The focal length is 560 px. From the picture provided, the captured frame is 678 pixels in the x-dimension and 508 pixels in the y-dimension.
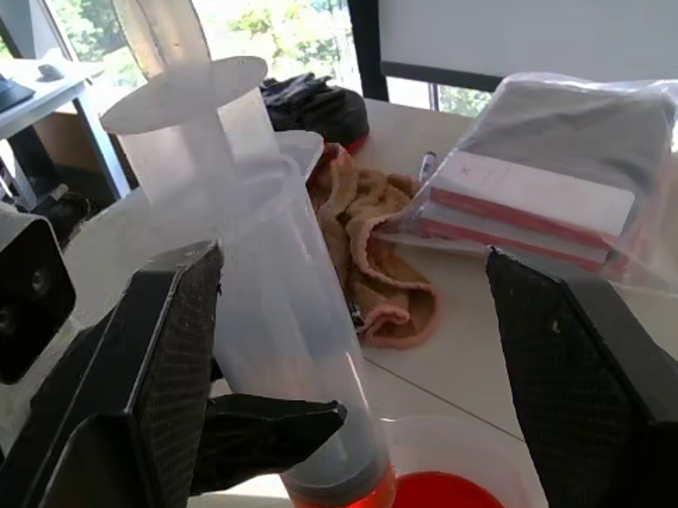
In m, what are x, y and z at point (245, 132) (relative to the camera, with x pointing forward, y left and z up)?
(0.128, 0.022, 0.029)

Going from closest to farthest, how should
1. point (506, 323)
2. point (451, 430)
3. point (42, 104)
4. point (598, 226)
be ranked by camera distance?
point (506, 323) → point (451, 430) → point (598, 226) → point (42, 104)

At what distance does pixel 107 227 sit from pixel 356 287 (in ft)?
1.192

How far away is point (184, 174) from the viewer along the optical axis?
128 millimetres

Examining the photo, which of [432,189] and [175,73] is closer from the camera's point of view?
[175,73]

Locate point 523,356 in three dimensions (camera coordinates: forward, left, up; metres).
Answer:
(0.090, -0.029, -0.016)

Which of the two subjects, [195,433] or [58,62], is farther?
[58,62]

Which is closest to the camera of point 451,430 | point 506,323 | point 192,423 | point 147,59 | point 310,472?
point 192,423

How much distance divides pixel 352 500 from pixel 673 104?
57.0cm

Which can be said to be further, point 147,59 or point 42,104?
point 42,104

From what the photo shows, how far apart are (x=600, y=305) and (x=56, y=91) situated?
1.509 m

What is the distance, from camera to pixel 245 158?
0.131 m

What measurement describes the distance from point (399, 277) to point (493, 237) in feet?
0.295

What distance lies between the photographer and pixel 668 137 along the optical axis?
547 mm

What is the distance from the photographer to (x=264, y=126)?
13.3 centimetres

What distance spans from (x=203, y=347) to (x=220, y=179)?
2.18 inches

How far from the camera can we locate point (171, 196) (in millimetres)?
133

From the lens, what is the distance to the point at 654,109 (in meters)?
0.576

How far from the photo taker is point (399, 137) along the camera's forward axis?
735 mm

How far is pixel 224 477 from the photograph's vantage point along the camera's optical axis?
0.496 feet

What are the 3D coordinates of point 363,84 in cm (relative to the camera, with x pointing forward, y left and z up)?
(121.3, -5.3, 37.5)

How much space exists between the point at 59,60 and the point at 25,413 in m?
1.545

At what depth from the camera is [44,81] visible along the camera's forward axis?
136.5cm
